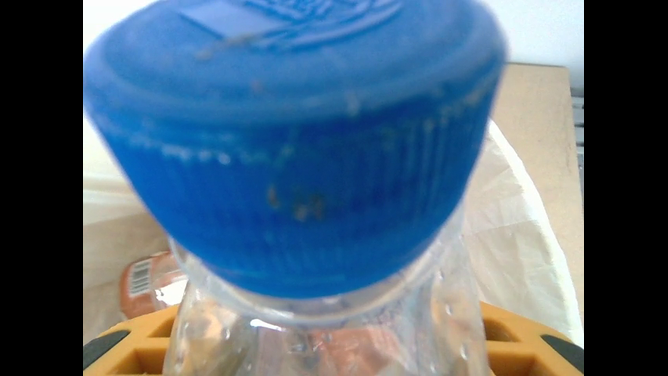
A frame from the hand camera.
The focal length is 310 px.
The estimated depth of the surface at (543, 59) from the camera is 0.436 metres.
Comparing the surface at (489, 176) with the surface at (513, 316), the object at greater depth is the surface at (489, 176).
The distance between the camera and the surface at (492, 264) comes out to 0.112 metres.
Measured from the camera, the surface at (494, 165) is 0.102 metres away.
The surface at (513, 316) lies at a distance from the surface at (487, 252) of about 0.048 metres.
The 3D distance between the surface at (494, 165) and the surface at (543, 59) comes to 0.452 metres.
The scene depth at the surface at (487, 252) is 0.114 metres.
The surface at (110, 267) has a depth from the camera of 0.233 metres.
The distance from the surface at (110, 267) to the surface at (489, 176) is 0.265 metres.
